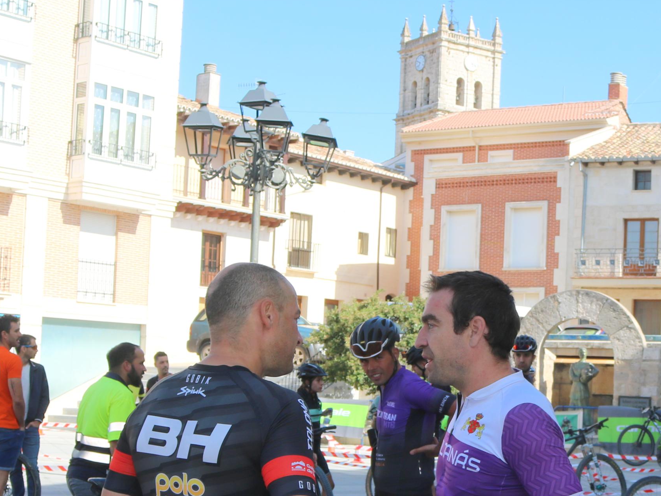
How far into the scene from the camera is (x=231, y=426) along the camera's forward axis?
2632mm

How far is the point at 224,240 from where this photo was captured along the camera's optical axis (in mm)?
39431

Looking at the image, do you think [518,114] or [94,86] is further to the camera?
[518,114]

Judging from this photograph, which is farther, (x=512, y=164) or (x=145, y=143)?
(x=512, y=164)

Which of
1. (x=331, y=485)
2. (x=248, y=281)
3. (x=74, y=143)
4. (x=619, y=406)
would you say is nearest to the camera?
(x=248, y=281)

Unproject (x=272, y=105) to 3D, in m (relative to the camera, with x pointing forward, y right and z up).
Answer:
(12.72, -0.63, 1.58)

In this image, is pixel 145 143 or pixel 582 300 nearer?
pixel 582 300

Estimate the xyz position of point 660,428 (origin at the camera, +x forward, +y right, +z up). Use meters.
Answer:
(15.55, 4.76, -2.58)

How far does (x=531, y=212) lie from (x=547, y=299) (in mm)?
16283

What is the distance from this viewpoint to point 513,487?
2814 mm

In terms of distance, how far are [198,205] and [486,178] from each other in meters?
11.4

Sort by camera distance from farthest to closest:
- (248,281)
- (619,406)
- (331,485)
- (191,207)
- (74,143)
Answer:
1. (191,207)
2. (74,143)
3. (619,406)
4. (331,485)
5. (248,281)

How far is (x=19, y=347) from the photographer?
34.1 feet

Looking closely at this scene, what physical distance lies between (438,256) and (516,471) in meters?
40.4

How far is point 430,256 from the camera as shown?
142ft

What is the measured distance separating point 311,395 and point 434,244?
33.5 metres

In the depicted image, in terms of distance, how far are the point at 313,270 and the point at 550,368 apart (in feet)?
45.9

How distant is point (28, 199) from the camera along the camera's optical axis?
30.3 meters

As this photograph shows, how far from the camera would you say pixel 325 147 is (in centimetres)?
1494

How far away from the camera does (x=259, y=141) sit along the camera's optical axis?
12981 millimetres

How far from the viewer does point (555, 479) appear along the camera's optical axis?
2722 millimetres

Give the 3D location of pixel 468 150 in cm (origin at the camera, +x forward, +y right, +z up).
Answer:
(4298, 531, 374)

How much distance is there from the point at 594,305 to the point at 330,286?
19923mm
